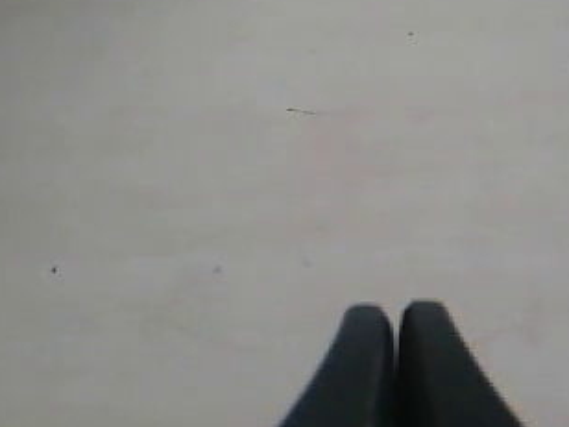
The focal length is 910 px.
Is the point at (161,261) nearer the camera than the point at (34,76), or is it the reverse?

the point at (161,261)

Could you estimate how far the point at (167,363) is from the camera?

37.4 centimetres

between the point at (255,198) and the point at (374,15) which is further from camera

the point at (374,15)

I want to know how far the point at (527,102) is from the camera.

45.4 centimetres

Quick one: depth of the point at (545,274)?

36.1 centimetres

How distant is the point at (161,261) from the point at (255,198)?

5.3 centimetres

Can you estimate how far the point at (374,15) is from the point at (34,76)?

21.2 centimetres

